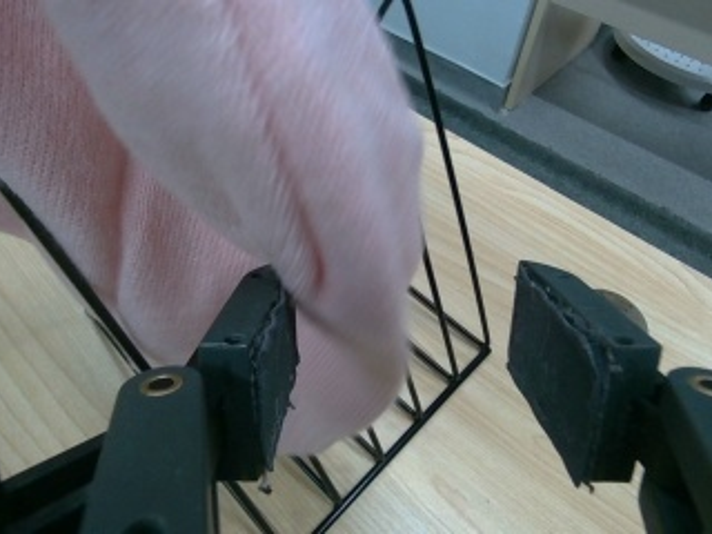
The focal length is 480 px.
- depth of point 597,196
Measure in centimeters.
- Approximately 122.0 centimeters.
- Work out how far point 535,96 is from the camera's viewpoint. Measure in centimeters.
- Approximately 147.3 centimeters.
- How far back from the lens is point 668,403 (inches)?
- Approximately 2.5 inches.
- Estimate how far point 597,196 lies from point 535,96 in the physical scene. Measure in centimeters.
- Approximately 43.3 centimeters.
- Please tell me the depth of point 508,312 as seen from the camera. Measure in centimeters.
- Approximately 31.2 centimeters.
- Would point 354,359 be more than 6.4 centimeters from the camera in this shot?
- Yes.
